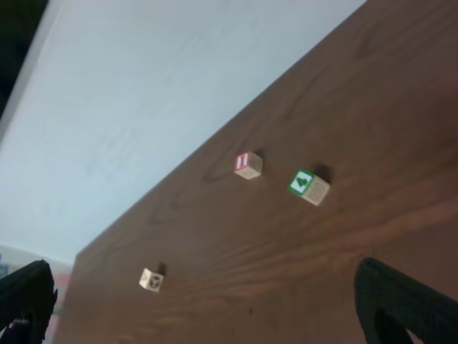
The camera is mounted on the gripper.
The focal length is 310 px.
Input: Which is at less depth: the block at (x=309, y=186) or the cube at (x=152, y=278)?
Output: The block
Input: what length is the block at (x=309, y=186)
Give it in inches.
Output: ~1.6 inches
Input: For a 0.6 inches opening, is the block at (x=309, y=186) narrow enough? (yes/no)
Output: No
